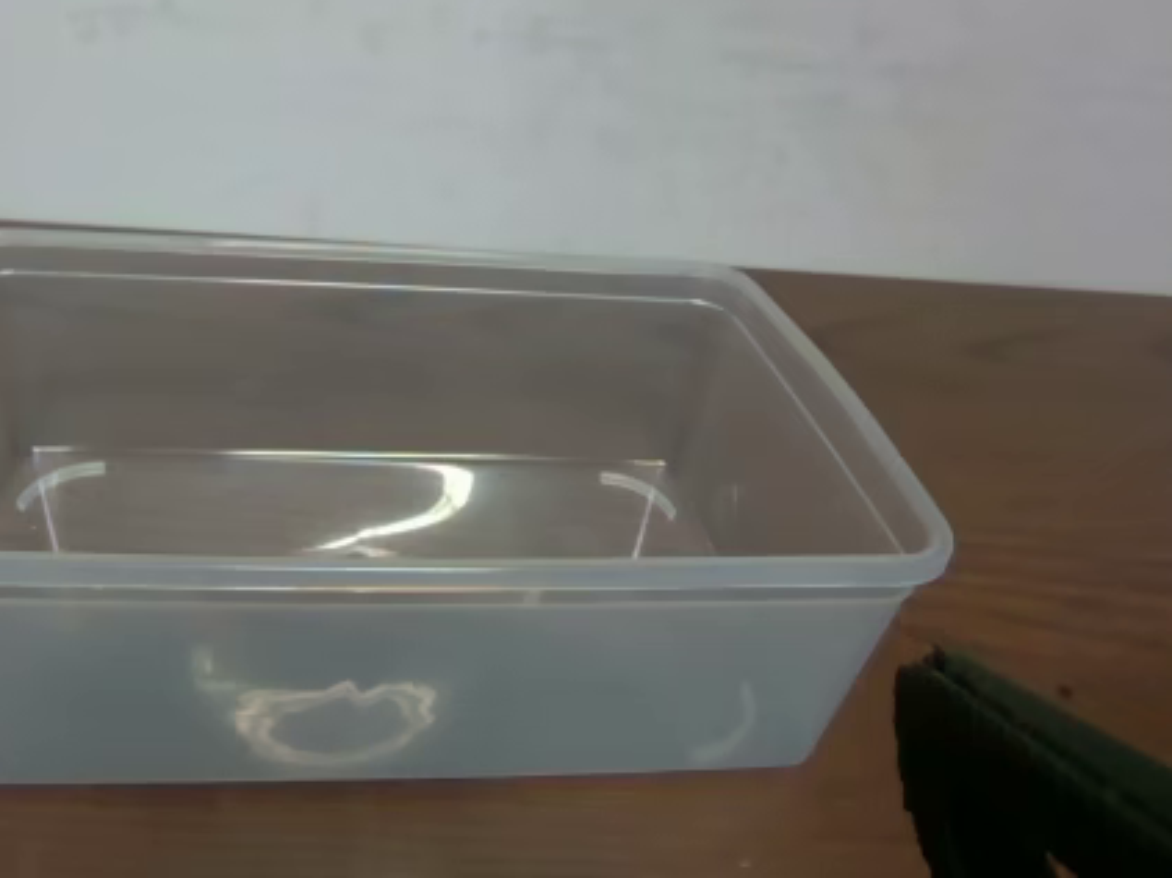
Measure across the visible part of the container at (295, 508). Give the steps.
Actual size ≈ 19.3 cm
Opposite edges: (302, 777), (316, 248)
Apparent size = sqrt((316 - 302)^2 + (777 - 248)^2) = 529 px
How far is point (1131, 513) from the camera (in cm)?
42.3
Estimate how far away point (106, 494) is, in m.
0.375
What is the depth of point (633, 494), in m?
0.405
